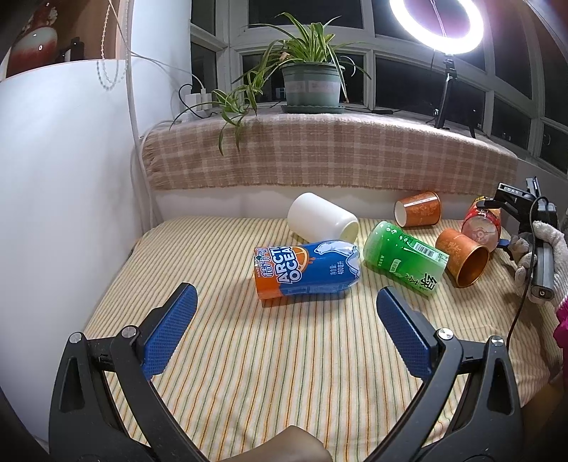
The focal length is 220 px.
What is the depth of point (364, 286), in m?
0.272
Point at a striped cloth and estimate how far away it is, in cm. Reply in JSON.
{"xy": [251, 369], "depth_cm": 18.3}
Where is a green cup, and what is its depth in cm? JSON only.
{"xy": [405, 257], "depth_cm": 24.8}
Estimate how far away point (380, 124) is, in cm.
33.5
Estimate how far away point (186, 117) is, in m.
0.489
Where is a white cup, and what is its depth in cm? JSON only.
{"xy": [314, 219], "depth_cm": 31.3}
